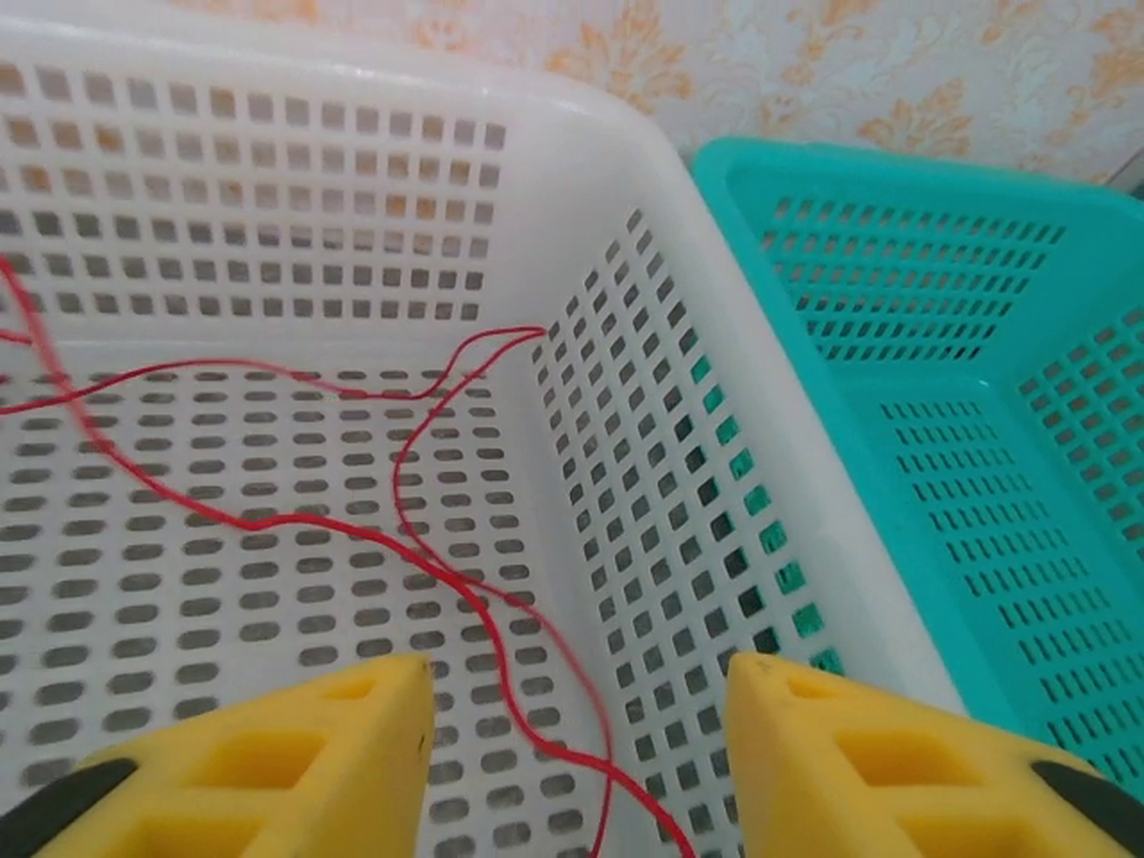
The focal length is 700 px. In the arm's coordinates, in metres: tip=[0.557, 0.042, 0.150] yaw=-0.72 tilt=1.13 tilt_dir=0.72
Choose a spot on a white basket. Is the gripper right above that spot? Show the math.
White basket: pixel (304, 197)
Spot straight below the gripper: (460, 825)
Offset right in the image: about -0.077 m
Offset up in the image: about 0.172 m
Image right, in the arm's axes = (cos(yaw), sin(yaw)) = (cos(-0.72), sin(-0.72)) = (0.752, -0.659)
Image up, in the arm's axes = (-sin(yaw), cos(yaw)) = (0.659, 0.752)
Move = offset right * image right + offset up * image up = -0.077 * (0.752, -0.659) + 0.172 * (0.659, 0.752) = (0.055, 0.180) m
New position = tip + move = (0.557, 0.042) + (0.055, 0.180) = (0.612, 0.222) m
Distance to move = sqrt(0.055^2 + 0.180^2) = 0.188 m
Lined up (within 0.02 m)? 0.188 >= 0.02, so no
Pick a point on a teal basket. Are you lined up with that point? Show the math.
Teal basket: pixel (955, 308)
Spot straight below the gripper: (460, 825)
Offset right in the image: about 0.215 m
Offset up in the image: about 0.224 m
Image right, in the arm's axes = (cos(yaw), sin(yaw)) = (cos(-0.72), sin(-0.72)) = (0.752, -0.659)
Image up, in the arm's axes = (-sin(yaw), cos(yaw)) = (0.659, 0.752)
Move = offset right * image right + offset up * image up = 0.215 * (0.752, -0.659) + 0.224 * (0.659, 0.752) = (0.309, 0.027) m
New position = tip + move = (0.557, 0.042) + (0.309, 0.027) = (0.866, 0.069) m
Distance to move = sqrt(0.309^2 + 0.027^2) = 0.310 m
Lined up (within 0.02 m)? 0.310 >= 0.02, so no
